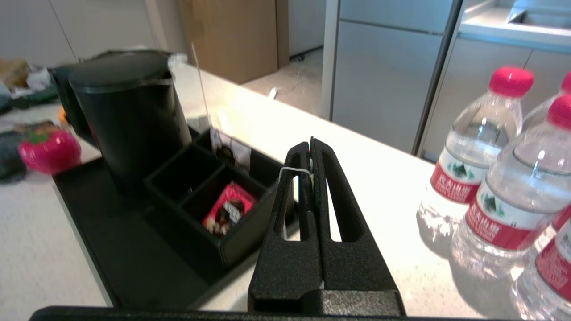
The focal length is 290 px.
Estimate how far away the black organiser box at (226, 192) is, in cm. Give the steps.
True span ≈ 17.4 cm
Edges: (168, 242), (267, 157)
Apparent span = √((267 − 168)² + (242 − 157)²) = 130 px
Distance = focal length × true span ÷ apparent span = 290 × 17.4 ÷ 130 = 38.8 cm
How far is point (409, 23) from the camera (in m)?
1.312
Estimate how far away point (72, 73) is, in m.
0.358
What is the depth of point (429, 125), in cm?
148.0
